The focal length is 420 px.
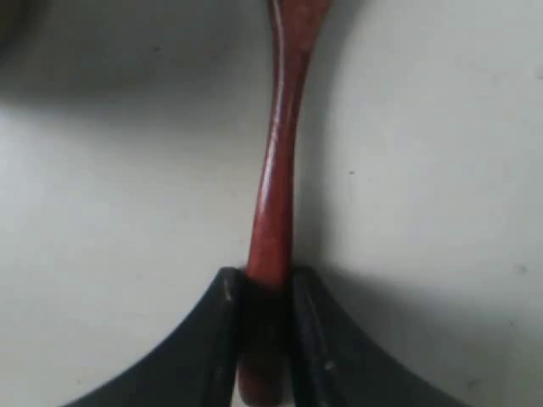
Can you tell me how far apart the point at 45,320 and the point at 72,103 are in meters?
0.066

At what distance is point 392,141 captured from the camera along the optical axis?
11.8cm

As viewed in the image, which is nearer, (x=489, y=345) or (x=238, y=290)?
(x=238, y=290)

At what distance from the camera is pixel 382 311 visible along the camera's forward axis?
124 millimetres

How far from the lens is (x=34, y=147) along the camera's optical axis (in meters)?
0.122

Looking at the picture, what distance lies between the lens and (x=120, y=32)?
0.117 meters

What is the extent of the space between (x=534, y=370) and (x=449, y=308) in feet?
0.107

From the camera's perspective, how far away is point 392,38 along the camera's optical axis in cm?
11.5

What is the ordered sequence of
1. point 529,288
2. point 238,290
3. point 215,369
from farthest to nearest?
point 529,288, point 238,290, point 215,369

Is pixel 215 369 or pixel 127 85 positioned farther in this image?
pixel 127 85

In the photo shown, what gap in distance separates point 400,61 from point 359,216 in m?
0.045

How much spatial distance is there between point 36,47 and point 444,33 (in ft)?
0.371

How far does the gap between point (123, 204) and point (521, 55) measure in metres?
0.119

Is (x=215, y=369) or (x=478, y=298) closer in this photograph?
(x=215, y=369)

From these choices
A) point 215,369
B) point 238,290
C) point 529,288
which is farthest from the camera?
point 529,288

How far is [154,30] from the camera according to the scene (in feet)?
0.384

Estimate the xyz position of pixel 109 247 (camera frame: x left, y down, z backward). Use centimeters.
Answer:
(4.8, 1.8, -12.5)

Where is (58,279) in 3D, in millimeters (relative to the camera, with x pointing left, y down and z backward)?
(64, 28, -127)

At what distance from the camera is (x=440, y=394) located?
62mm

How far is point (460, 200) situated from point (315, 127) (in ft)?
0.152

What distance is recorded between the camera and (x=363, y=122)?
0.387 ft

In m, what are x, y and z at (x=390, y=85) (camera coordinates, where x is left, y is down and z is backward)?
(-0.033, -0.028, -0.117)

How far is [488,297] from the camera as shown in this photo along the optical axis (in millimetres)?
123
